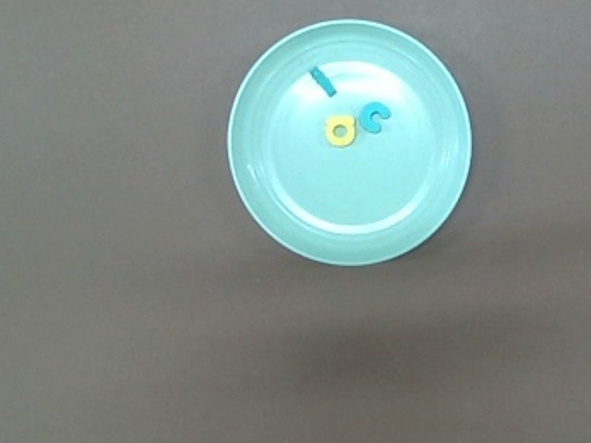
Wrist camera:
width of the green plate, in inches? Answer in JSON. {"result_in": 7.7}
